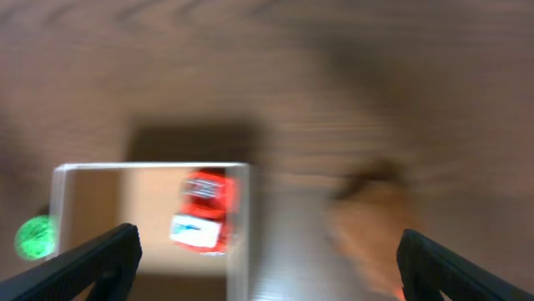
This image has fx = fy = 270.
Prompt: How far away is the green disc from the hand's fingertips? A rough figure will do. Say it as you would aloud.
Response: thirty-nine centimetres

